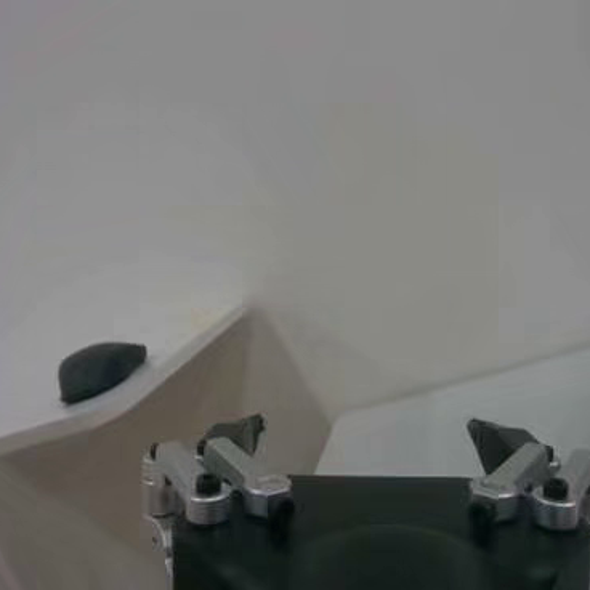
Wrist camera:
how long is the mouse actually, not in the image
=> 3.5 in
the depth at the mouse?
=> 18.9 in
